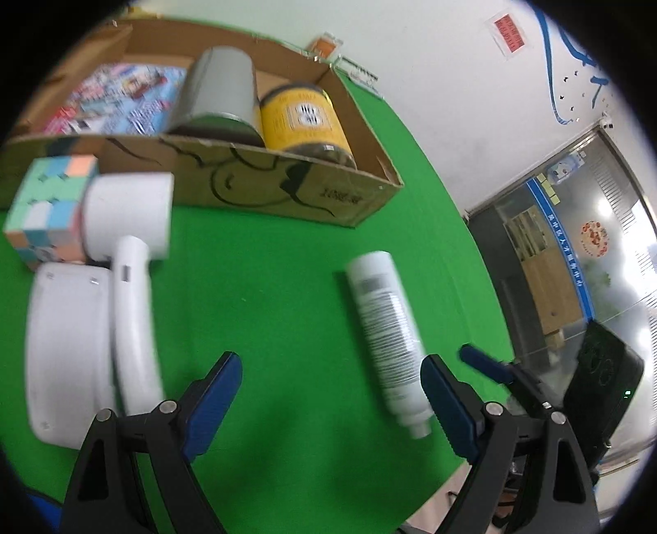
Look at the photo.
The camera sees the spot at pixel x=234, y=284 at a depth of 17.8 centimetres.
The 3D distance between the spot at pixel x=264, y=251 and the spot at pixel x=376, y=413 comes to 17.2 centimetres.
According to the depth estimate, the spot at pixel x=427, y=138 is 117.7 centimetres from the camera.
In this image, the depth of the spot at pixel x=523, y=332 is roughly 177.0 centimetres.
